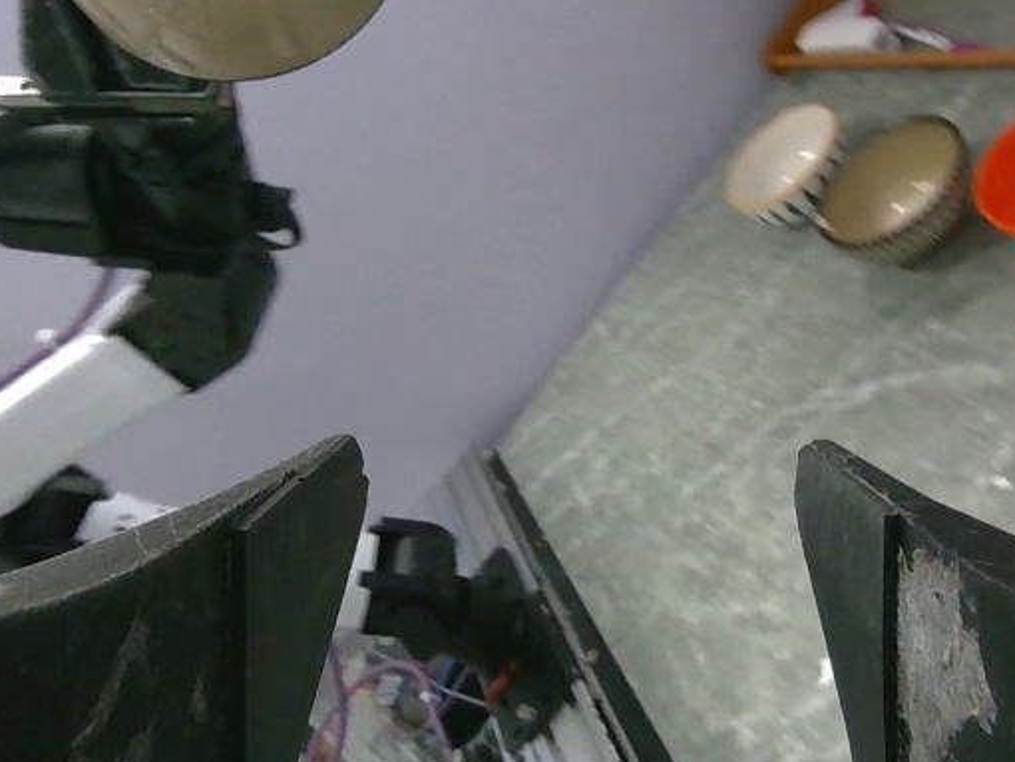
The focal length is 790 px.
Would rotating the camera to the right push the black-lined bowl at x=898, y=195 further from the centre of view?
no

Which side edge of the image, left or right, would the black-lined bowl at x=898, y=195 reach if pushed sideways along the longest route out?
left

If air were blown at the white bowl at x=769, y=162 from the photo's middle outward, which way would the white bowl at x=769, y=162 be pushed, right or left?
right

